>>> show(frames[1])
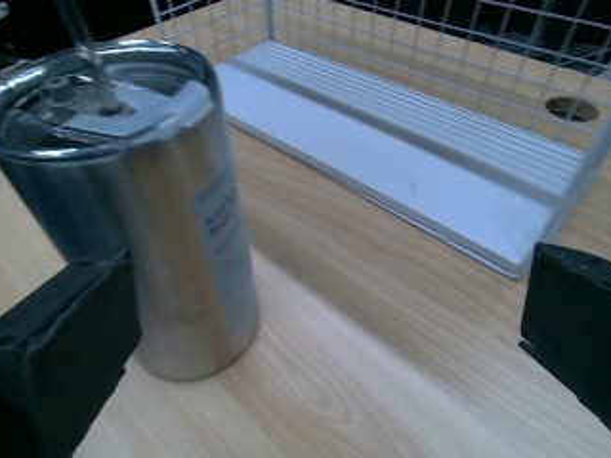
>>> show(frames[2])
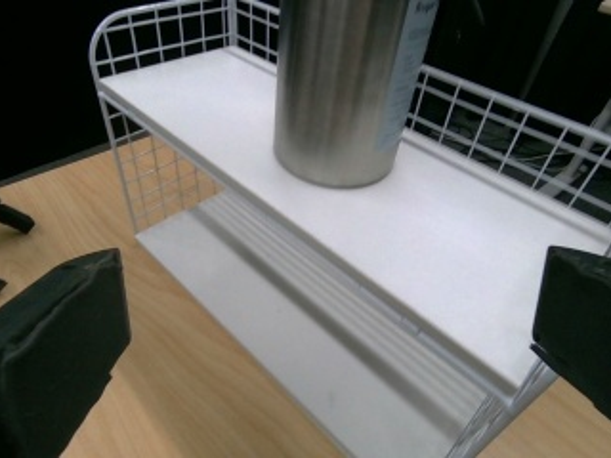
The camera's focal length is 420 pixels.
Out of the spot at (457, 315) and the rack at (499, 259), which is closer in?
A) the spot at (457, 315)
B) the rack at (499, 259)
A
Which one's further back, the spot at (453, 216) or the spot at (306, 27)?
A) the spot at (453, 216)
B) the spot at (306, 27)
A
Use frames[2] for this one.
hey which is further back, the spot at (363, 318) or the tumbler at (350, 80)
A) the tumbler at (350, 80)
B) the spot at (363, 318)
B
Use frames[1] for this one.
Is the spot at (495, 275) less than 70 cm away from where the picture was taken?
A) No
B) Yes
B
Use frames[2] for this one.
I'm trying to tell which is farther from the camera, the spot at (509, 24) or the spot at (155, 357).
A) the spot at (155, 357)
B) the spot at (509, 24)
B
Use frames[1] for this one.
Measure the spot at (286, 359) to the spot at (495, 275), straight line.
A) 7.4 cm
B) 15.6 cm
B
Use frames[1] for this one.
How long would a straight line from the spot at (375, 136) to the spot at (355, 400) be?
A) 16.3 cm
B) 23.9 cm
B
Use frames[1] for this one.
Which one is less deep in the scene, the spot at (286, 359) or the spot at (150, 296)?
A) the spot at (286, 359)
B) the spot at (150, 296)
B
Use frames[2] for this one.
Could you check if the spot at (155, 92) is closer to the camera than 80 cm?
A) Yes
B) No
A
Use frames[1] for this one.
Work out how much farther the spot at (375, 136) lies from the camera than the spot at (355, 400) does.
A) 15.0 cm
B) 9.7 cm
A
